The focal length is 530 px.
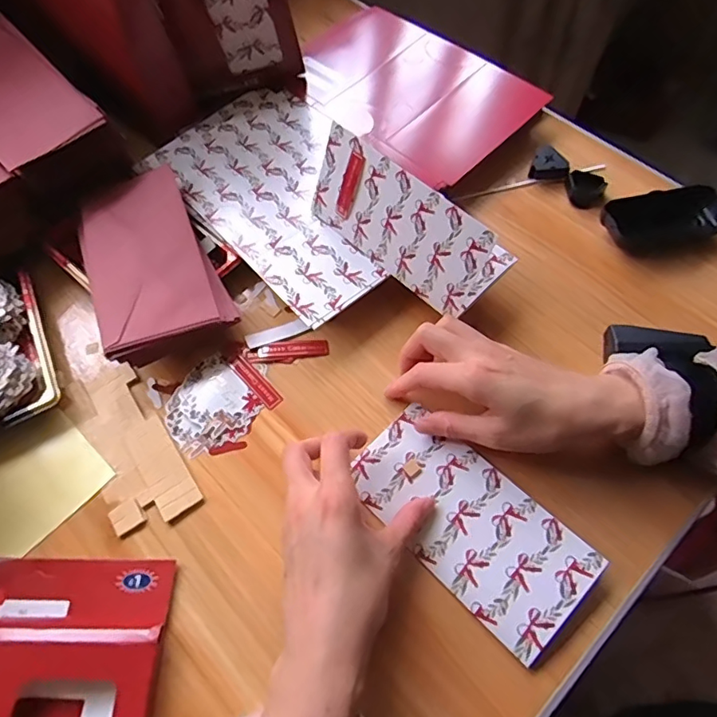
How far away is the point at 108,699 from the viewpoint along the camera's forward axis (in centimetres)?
33.0

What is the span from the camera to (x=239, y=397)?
0.432m

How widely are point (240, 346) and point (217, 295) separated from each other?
0.047m

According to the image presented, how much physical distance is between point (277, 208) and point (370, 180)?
10.7 centimetres

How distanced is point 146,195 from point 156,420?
21.2 cm

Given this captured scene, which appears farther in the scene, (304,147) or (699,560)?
(699,560)

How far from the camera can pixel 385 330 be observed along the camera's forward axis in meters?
0.456

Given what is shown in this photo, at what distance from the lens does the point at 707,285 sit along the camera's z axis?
18.58 inches

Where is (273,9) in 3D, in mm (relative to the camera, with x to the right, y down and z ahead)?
(-86, -351, 528)

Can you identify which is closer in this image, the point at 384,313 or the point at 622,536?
the point at 622,536

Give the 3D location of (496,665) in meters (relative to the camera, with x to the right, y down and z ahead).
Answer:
(0.087, 0.193, 0.337)

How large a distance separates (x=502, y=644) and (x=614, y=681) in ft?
0.670

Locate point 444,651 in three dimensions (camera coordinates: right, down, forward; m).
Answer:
(0.055, 0.188, 0.343)

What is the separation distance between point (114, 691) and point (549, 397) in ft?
1.084

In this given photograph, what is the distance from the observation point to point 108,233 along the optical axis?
18.42 inches

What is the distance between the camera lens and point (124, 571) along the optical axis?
370mm

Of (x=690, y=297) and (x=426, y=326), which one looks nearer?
(x=426, y=326)

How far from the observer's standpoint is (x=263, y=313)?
473 mm

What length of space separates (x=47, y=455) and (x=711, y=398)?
19.21 inches

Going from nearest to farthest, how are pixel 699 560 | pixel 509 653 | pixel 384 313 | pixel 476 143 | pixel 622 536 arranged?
pixel 509 653
pixel 622 536
pixel 384 313
pixel 476 143
pixel 699 560

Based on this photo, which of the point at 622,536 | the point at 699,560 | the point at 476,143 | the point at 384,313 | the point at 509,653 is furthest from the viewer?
the point at 699,560

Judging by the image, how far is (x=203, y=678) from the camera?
1.116 ft

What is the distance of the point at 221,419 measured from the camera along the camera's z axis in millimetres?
423
